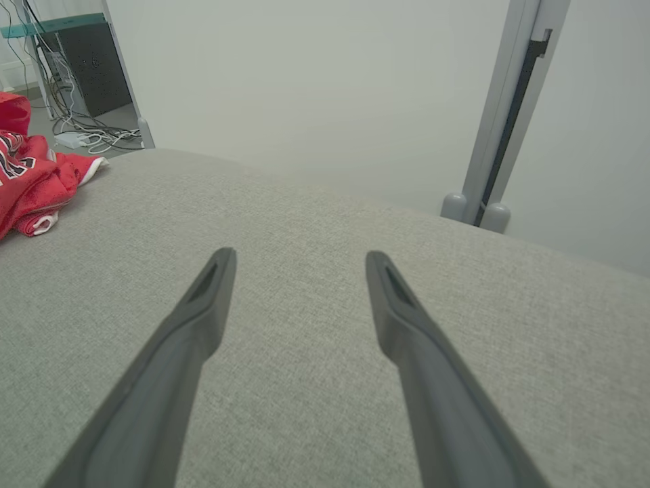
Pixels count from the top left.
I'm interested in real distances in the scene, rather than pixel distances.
Euclidean distance the point at 330,446 to the point at 292,313: 86 mm
the point at 292,382 camera distance: 183 mm
which farther the point at 330,446 or the point at 267,57: the point at 267,57
